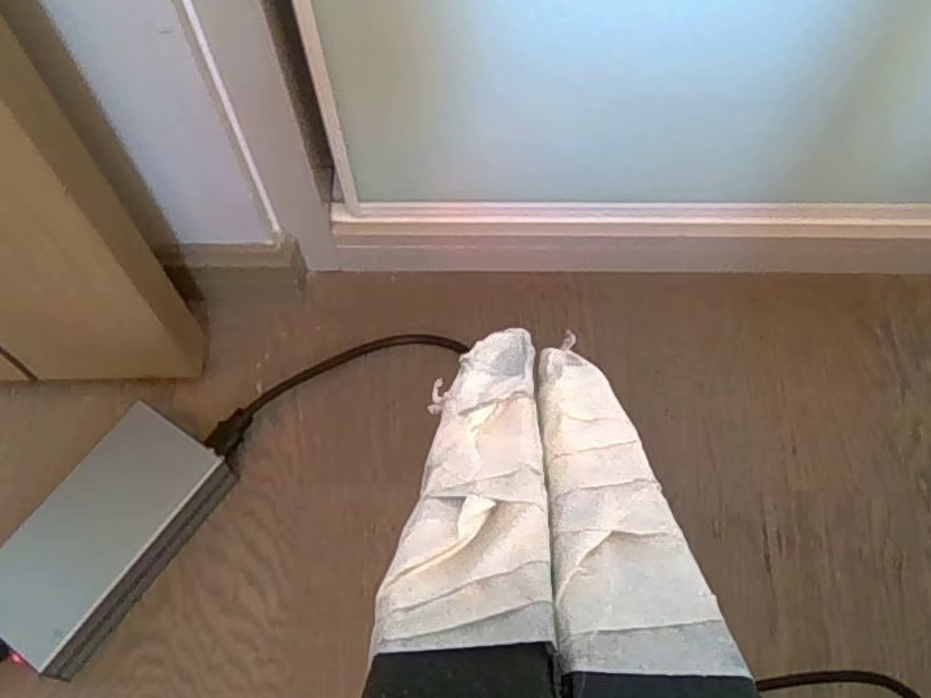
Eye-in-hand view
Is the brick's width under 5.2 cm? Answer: No
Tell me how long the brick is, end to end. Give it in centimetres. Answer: Roughly 22.0 cm
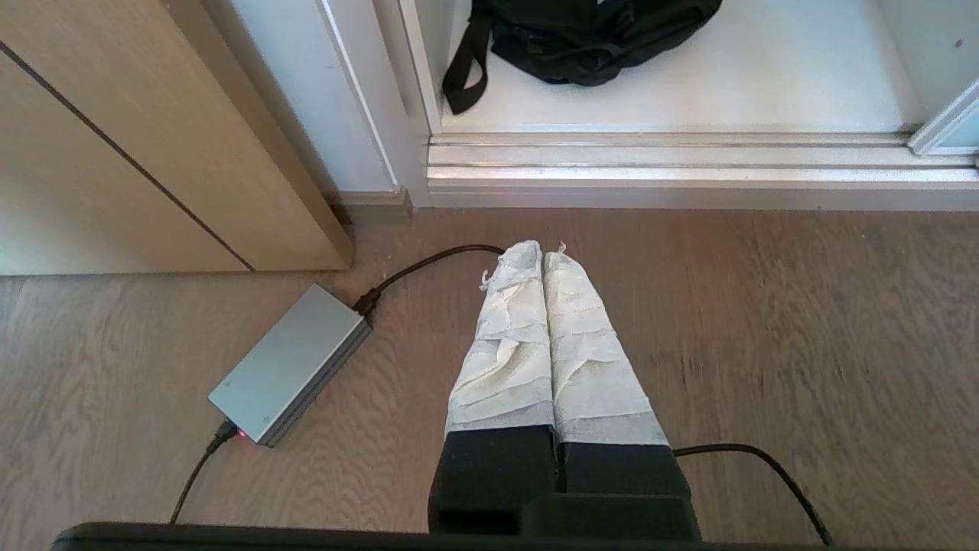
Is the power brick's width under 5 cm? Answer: No
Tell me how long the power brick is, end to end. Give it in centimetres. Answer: Roughly 22.0 cm
